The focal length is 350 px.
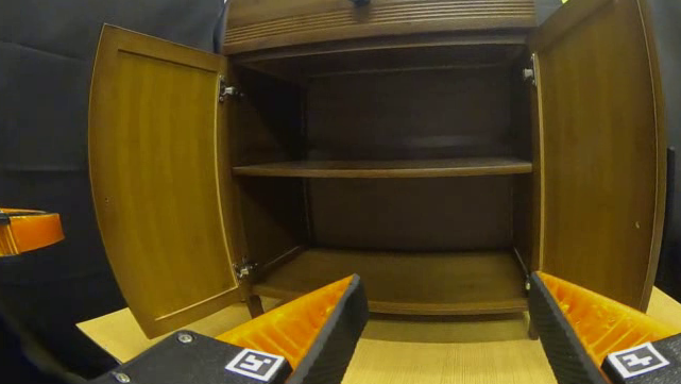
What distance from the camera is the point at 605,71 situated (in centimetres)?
22.4

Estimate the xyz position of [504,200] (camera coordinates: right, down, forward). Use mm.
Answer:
(424, 37, 825)

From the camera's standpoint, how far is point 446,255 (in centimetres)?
86.4

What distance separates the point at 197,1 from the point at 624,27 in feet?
4.715

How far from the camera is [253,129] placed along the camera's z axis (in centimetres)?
70.3

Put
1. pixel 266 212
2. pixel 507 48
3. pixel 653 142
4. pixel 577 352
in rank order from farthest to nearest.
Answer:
1. pixel 266 212
2. pixel 507 48
3. pixel 653 142
4. pixel 577 352

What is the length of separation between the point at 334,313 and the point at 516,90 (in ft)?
2.099

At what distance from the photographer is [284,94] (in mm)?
816

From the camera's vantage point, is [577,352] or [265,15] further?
[265,15]

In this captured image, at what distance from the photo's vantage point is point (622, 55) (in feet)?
0.615

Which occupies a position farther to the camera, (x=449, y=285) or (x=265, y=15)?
(x=449, y=285)

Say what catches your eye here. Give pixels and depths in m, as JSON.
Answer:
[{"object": "horizontal shelf", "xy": [384, 168], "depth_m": 0.552}]

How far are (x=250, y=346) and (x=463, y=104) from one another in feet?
2.708

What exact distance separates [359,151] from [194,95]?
495 millimetres

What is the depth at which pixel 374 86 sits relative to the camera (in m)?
0.866

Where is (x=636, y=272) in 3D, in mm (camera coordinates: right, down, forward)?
(234, 96, 202)

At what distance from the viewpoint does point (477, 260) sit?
80.1 centimetres

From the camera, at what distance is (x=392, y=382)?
1.613 feet
